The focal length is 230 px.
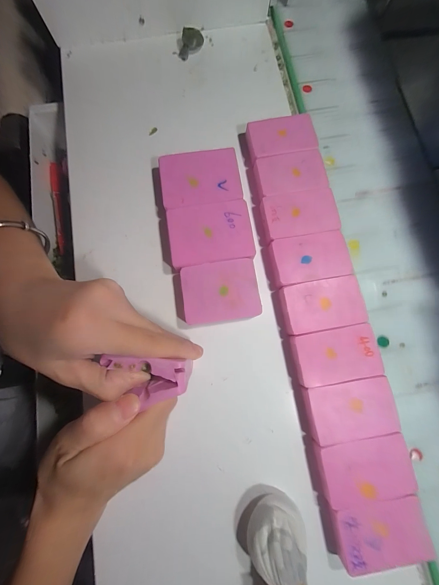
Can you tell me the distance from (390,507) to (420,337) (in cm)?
14.1

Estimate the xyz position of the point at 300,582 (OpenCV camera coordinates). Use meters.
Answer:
(0.057, 0.203, 0.164)

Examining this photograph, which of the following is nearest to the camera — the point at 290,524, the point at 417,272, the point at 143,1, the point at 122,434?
the point at 122,434

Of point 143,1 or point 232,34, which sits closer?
point 143,1

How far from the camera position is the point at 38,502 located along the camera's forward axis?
15.1cm

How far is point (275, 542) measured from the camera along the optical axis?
168mm

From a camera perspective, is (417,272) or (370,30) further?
(370,30)

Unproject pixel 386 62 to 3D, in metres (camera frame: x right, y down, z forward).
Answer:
(0.210, -0.289, 0.292)

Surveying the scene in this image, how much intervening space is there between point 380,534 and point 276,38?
0.51 meters

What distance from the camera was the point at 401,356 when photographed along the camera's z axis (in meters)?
0.21

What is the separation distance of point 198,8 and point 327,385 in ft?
1.38

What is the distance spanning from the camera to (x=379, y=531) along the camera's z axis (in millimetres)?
179

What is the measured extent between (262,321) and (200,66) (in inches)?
12.26

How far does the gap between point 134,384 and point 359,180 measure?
0.28 metres

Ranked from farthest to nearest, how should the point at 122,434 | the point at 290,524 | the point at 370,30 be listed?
the point at 370,30 → the point at 290,524 → the point at 122,434

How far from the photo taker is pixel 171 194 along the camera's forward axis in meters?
0.22

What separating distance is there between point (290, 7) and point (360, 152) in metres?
0.20

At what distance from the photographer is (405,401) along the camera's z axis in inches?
8.09

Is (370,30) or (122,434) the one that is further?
(370,30)

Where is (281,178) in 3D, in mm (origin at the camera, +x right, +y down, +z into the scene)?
(61, -112, 231)

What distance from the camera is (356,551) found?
0.18 m

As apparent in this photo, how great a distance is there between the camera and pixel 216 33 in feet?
0.94

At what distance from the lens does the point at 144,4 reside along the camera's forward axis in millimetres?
256
